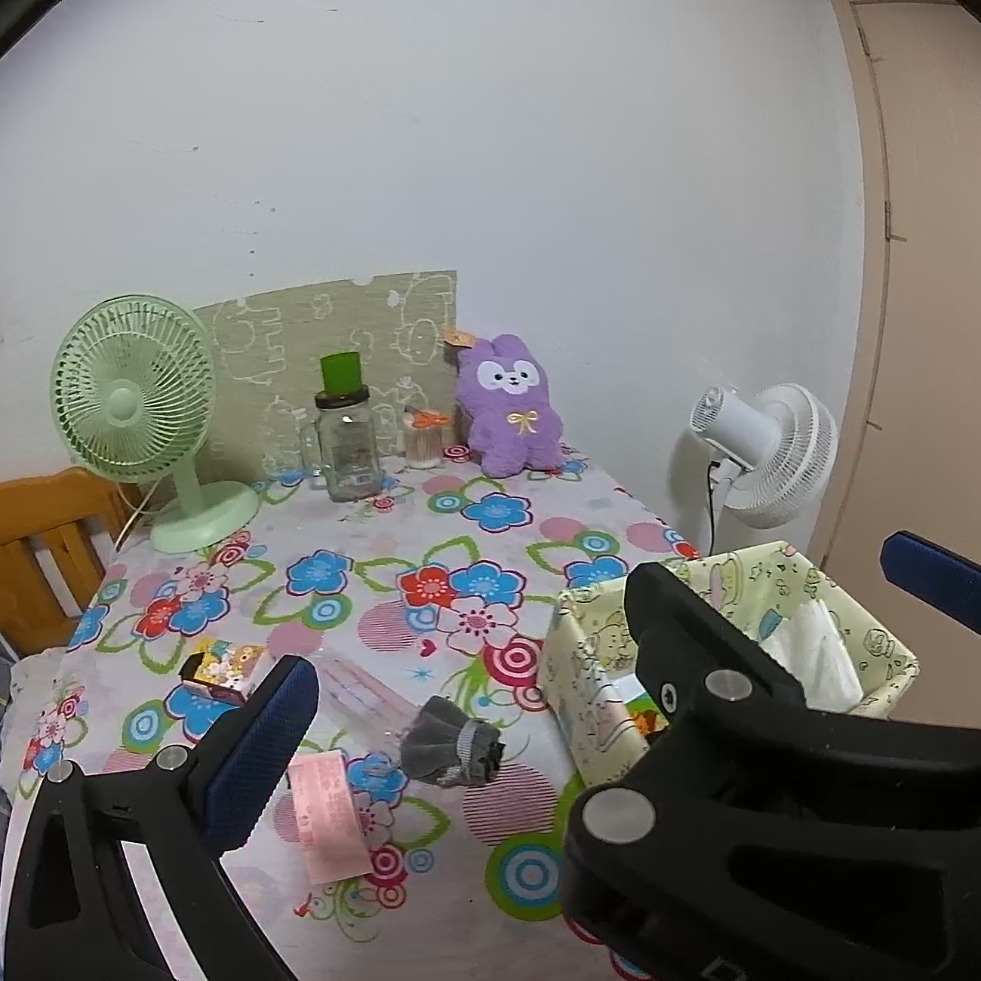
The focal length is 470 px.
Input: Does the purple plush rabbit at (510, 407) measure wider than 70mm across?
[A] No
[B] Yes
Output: [B]
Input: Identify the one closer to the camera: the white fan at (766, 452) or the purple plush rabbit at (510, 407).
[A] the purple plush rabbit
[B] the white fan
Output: [A]
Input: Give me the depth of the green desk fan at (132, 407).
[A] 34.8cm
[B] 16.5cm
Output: [A]
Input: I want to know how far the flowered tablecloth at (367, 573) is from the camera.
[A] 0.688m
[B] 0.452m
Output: [B]
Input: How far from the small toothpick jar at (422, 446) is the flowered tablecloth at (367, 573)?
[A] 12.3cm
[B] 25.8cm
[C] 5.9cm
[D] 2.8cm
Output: [B]
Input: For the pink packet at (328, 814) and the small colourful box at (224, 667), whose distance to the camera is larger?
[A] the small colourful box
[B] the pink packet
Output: [A]
